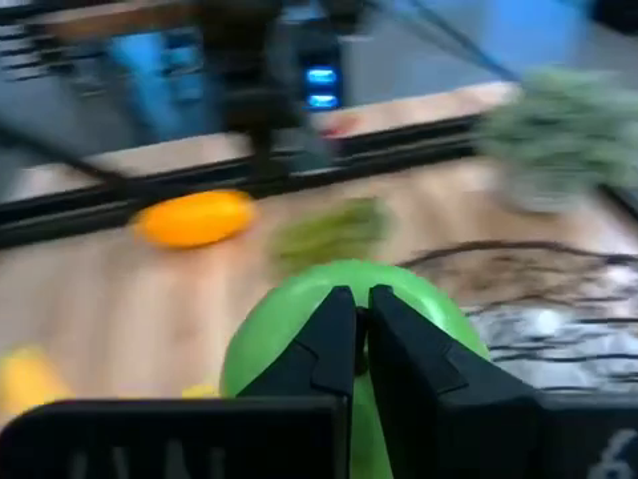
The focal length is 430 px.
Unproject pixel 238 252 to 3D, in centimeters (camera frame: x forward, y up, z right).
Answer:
(46.4, -1.3, -8.5)

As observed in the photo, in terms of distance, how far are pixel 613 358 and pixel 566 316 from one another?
0.144ft

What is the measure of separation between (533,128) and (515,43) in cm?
279.4

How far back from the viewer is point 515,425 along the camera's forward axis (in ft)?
0.121

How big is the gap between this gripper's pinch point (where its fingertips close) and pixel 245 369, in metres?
0.035

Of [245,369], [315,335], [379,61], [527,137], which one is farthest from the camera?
[379,61]

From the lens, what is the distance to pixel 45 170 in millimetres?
604

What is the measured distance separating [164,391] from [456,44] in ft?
9.927

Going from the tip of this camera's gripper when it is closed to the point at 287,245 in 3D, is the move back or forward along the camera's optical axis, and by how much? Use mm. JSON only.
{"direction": "forward", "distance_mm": 308}

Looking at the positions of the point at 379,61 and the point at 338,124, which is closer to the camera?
the point at 338,124

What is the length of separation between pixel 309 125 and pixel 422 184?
160mm

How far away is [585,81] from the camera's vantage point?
0.375 metres

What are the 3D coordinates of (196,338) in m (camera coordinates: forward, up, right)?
(0.391, -0.089, -0.110)

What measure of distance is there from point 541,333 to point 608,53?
2898mm

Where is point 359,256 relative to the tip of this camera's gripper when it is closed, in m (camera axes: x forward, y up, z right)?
(0.322, 0.002, 0.028)

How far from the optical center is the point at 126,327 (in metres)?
0.408

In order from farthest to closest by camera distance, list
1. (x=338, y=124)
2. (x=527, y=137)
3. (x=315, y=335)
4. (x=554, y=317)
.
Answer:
(x=338, y=124)
(x=527, y=137)
(x=554, y=317)
(x=315, y=335)

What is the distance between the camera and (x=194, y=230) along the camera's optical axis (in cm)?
45.9

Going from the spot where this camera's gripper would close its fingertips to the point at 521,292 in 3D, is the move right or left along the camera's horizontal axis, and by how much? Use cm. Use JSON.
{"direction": "right", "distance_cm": 17.1}

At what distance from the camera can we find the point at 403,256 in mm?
436

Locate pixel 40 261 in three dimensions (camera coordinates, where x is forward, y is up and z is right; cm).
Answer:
(48.8, -2.5, -31.2)

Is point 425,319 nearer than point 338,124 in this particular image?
Yes

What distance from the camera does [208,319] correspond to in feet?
1.325

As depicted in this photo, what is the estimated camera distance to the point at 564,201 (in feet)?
1.388

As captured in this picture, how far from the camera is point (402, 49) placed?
2856 millimetres

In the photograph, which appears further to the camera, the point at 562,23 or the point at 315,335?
the point at 562,23

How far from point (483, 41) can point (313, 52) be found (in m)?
1.532
